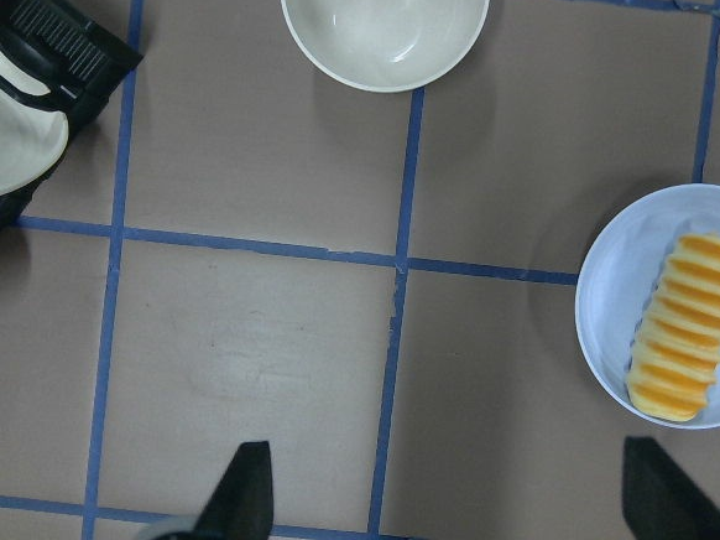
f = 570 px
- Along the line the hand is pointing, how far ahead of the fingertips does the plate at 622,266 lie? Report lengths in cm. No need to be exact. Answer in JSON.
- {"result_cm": 33}
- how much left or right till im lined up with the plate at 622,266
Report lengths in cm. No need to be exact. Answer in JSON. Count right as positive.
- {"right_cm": 17}
